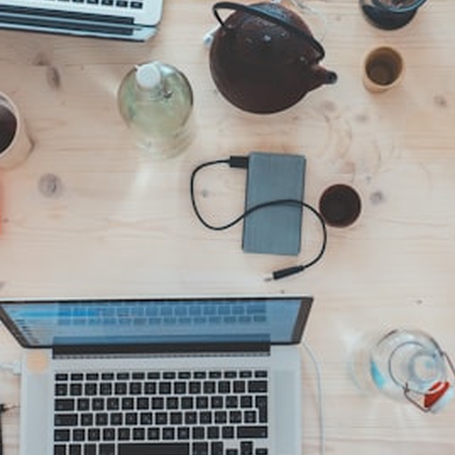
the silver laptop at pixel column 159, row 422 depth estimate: 44.9 inches
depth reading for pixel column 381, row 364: 45.9 inches
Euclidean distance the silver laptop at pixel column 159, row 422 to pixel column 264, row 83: 17.3 inches
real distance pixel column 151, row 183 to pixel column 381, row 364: 15.0 inches
